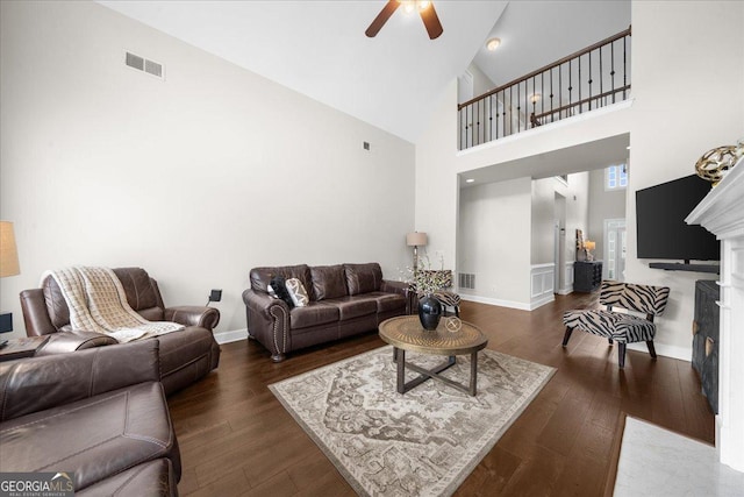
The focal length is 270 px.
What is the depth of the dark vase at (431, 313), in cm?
230.7
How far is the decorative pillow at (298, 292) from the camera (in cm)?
329.1
